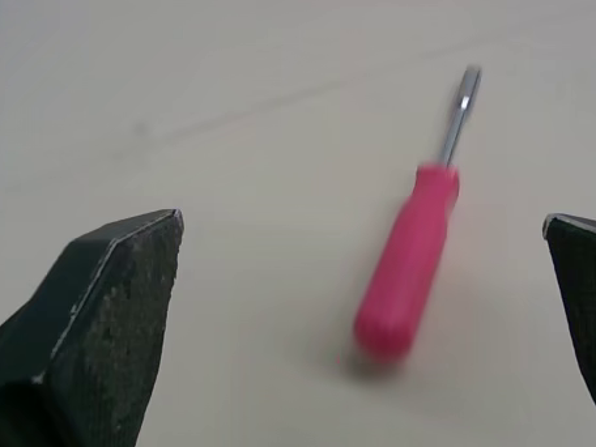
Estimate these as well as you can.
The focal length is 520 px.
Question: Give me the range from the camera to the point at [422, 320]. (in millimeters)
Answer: The depth is 177 mm.

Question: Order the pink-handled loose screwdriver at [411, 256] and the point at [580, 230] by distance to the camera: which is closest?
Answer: The point at [580, 230] is in front.

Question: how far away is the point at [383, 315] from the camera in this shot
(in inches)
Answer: About 6.4 in from the camera.

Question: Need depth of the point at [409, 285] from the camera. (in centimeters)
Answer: The camera is 16.9 cm from the point at [409, 285].

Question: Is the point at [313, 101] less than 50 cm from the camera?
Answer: Yes.

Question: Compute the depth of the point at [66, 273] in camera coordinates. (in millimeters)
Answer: Somewhere near 67 mm.

